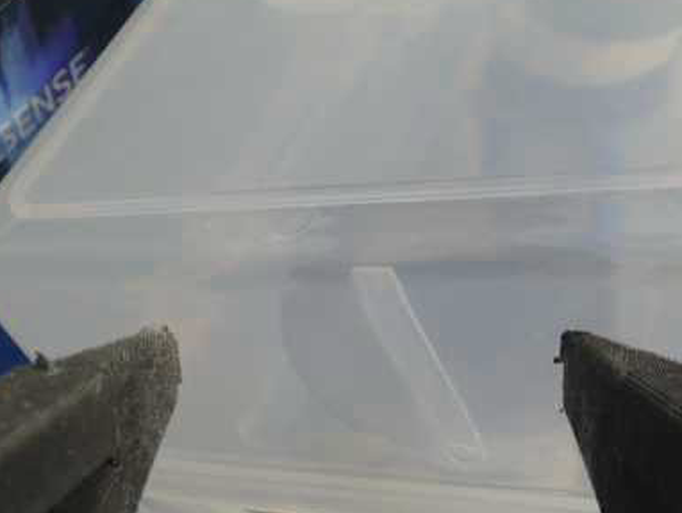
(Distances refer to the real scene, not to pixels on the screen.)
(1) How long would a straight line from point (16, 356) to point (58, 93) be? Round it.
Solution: 9 cm.
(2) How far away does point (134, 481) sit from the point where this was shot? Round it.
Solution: 15 cm.
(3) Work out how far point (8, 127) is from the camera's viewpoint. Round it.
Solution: 37 cm.
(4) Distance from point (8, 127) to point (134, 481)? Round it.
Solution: 25 cm.
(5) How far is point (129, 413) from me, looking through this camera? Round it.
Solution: 14 cm.
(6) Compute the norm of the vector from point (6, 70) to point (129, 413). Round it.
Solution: 24 cm.
